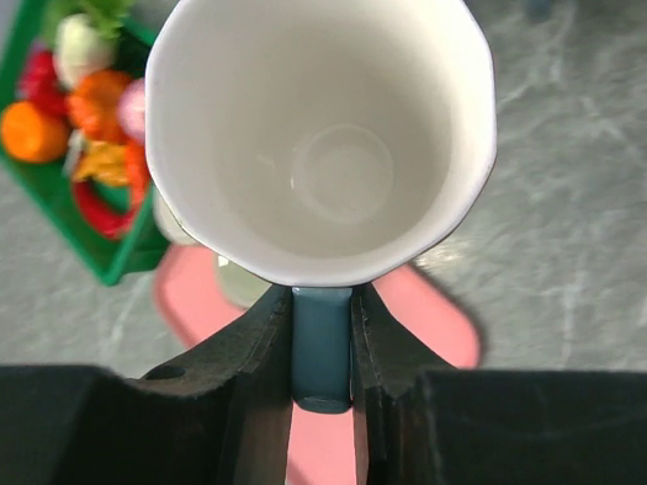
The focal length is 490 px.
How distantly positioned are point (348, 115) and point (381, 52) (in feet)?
0.108

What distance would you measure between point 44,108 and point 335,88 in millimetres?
574

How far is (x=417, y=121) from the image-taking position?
0.141m

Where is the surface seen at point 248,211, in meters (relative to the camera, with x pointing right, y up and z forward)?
(-0.022, 0.009, 0.140)

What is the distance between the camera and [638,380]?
1.35 inches

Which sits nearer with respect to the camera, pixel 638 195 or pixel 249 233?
pixel 249 233

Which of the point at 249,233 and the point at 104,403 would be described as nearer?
the point at 104,403

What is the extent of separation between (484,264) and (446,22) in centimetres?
27.8

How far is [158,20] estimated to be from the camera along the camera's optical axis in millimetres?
570

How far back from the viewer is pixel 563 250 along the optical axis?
333mm

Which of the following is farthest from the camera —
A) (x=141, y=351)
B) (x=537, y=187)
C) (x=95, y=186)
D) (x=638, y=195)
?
(x=95, y=186)

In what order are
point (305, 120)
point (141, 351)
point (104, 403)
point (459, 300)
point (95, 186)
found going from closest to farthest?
point (104, 403) → point (305, 120) → point (459, 300) → point (141, 351) → point (95, 186)

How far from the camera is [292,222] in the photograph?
162mm

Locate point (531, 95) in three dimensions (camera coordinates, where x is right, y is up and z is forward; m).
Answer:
(0.154, 0.109, 0.347)

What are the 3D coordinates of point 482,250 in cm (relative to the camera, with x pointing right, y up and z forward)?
(12.1, -0.6, 36.4)

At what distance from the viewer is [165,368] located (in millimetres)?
78

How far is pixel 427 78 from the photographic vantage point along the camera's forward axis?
0.414 ft

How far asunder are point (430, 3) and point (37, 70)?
1.985 ft

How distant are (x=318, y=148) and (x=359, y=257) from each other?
0.070 metres

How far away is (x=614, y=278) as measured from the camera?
0.317 meters

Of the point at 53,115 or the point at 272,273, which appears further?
the point at 53,115

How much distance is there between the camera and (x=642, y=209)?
0.309 meters

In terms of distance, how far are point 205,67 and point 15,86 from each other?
2.204ft
